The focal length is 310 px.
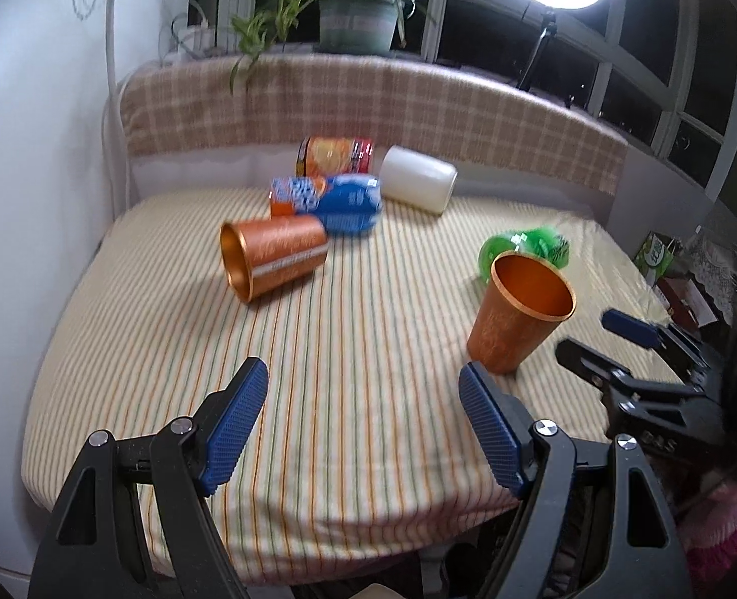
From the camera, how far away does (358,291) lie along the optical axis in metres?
0.292

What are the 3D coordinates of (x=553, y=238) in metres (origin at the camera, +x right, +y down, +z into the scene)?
(0.214, -0.067, 0.309)

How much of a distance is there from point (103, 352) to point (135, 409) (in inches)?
2.85

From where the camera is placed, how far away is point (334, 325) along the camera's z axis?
26.2cm

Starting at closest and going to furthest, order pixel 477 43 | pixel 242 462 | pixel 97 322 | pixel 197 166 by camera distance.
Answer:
pixel 242 462 → pixel 97 322 → pixel 197 166 → pixel 477 43

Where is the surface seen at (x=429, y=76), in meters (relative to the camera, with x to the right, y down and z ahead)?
(0.086, -0.304, 0.342)

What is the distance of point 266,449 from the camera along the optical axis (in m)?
0.181

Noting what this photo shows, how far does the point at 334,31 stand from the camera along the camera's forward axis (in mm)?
356

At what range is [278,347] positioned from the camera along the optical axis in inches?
9.36

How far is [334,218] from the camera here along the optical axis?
32.1cm

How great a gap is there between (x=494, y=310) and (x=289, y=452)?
0.169 m

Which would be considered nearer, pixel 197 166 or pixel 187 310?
pixel 187 310

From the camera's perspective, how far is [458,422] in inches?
8.29

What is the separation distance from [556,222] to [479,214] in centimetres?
16.0

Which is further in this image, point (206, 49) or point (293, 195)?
point (206, 49)

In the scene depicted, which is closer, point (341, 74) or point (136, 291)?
point (136, 291)

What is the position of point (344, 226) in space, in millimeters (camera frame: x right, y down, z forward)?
(-26, -80, 333)

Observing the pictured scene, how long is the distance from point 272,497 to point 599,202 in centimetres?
75.8

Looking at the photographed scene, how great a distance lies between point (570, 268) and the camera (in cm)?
37.2

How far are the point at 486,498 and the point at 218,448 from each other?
187 mm

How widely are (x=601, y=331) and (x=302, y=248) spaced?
1.134ft

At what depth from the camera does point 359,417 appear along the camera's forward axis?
20.6 cm

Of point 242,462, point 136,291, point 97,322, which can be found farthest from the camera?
point 136,291
